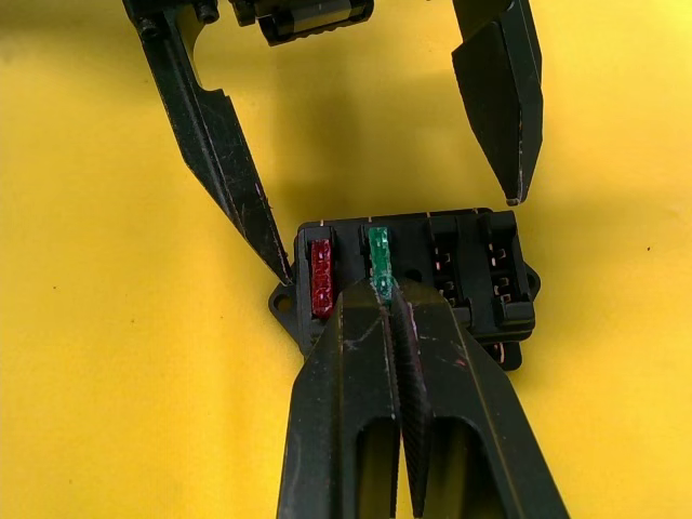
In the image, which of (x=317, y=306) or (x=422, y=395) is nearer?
(x=422, y=395)

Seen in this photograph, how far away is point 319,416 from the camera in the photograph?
60mm

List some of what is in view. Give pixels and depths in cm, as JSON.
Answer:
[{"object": "green fuse", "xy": [378, 260], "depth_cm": 10.5}]

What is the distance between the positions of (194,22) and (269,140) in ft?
0.170

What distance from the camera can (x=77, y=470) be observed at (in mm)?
125

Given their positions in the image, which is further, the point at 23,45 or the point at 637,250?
the point at 23,45

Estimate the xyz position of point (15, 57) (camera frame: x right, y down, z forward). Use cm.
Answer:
(-14.1, -8.5, 17.8)

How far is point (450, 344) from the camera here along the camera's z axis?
6.8 cm

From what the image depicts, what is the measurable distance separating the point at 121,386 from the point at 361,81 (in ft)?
0.460

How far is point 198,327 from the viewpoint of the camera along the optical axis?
13.8 cm

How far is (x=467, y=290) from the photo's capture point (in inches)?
4.78

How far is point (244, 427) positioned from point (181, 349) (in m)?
0.032

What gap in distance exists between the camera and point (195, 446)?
12.7 cm

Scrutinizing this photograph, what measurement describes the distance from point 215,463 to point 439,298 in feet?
0.297

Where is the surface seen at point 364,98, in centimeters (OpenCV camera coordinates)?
(0.7, -6.2, 16.7)

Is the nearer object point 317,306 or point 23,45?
point 317,306

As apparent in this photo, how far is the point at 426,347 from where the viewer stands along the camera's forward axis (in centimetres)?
6.7

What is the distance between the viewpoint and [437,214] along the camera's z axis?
0.132 m
